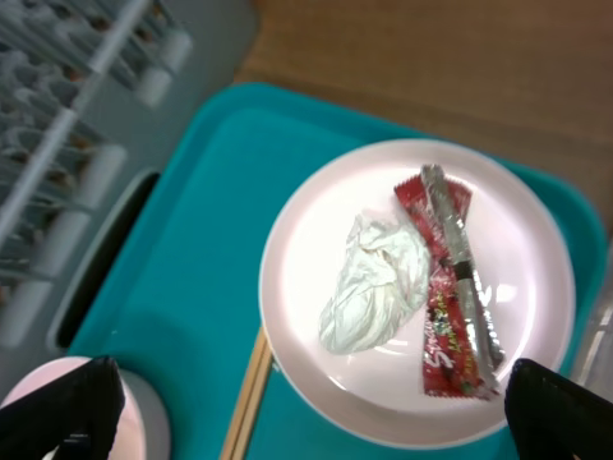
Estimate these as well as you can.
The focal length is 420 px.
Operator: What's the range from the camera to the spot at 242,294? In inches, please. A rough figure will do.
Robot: 12 inches
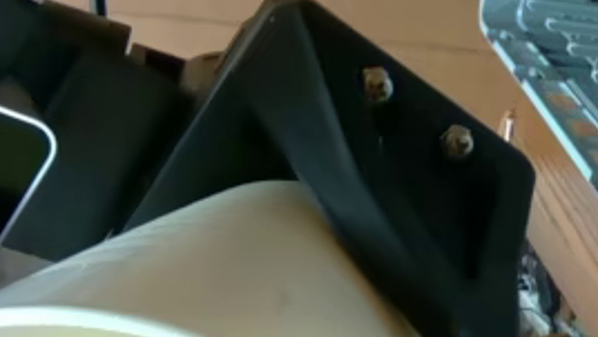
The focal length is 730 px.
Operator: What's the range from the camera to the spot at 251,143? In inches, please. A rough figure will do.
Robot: 6 inches
